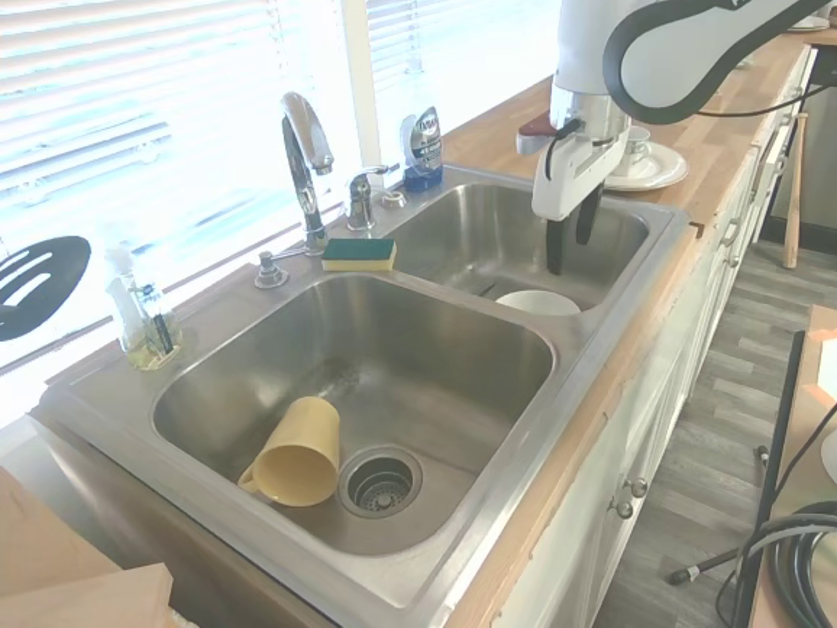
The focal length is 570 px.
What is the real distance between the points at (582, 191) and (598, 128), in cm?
7.6
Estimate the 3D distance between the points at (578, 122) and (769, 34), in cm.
20.5
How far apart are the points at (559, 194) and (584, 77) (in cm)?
12.2
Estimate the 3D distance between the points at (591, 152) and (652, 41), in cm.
19.1
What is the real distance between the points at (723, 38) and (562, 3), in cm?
18.8
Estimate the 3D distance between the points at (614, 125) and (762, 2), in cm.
19.8
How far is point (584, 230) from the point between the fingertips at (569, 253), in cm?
4.3
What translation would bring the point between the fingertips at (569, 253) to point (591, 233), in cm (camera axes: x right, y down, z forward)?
3.2, -2.8, 1.5
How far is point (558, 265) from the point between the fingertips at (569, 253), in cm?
5.0
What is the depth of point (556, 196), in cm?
60.2
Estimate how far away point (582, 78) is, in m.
0.587
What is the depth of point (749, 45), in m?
0.445
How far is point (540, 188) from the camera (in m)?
0.608
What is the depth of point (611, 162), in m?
0.715
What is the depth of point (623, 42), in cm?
48.0
